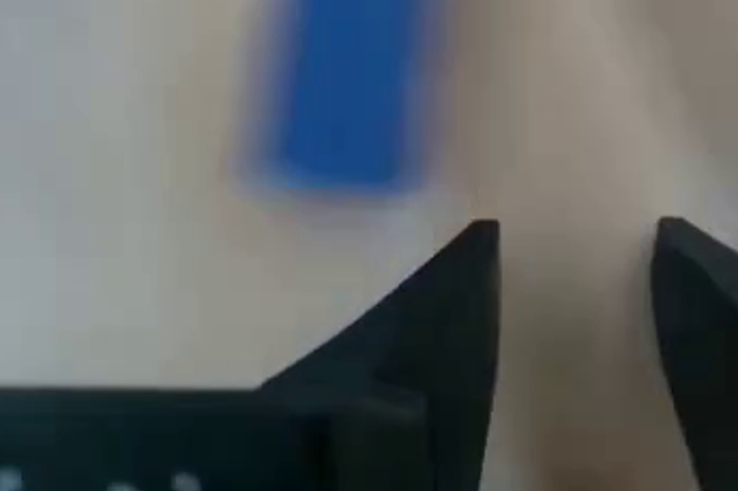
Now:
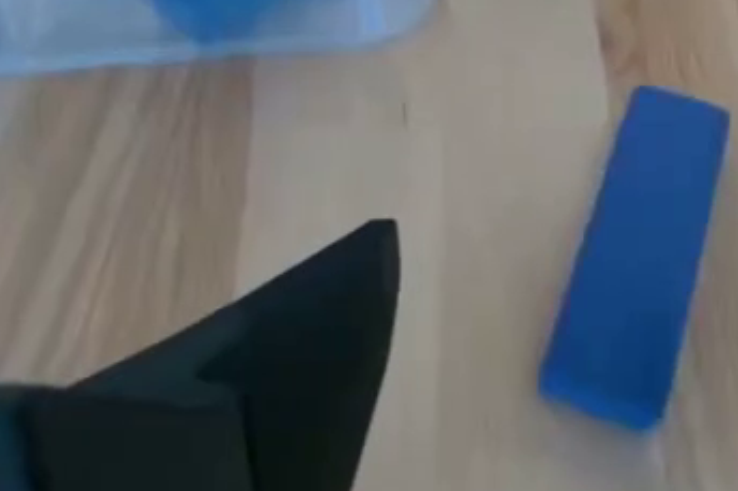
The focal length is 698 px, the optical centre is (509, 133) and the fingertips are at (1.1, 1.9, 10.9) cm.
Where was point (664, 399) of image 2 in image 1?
[416, 161]
